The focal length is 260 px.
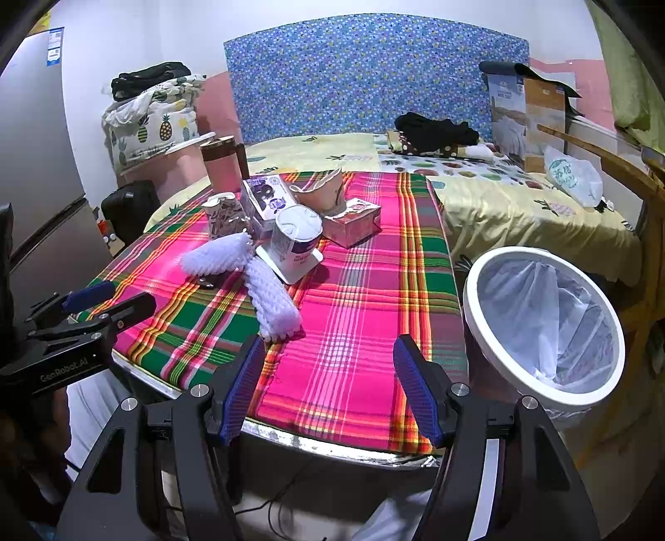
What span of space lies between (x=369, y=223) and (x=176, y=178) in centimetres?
117.4

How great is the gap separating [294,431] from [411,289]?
180 millimetres

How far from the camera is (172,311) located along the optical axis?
0.26m

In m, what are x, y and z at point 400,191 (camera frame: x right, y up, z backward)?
(0.147, 0.167, -0.470)

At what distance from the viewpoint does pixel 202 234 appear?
0.41 metres

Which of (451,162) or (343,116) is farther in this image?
(343,116)

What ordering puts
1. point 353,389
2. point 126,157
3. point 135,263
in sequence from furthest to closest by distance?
point 126,157 → point 135,263 → point 353,389

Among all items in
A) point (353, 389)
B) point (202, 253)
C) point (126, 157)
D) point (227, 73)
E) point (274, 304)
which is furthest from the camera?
point (227, 73)

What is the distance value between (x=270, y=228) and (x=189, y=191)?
78.5cm

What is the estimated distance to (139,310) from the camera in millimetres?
143

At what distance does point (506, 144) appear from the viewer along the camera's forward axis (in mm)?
999

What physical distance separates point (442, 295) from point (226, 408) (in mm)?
235

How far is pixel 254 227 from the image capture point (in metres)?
0.29

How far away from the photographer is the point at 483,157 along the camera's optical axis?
3.079ft

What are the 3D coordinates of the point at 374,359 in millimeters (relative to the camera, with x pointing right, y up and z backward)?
(40, -67, -199)

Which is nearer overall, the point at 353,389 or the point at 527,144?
the point at 353,389

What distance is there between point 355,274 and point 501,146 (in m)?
1.44

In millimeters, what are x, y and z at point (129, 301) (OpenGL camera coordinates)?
(-132, -16, -135)

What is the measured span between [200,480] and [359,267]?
0.27 meters

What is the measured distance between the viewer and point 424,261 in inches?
11.57

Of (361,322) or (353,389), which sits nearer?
(353,389)

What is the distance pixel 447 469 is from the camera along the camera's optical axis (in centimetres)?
4.6

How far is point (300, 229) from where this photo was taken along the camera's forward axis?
0.25 metres
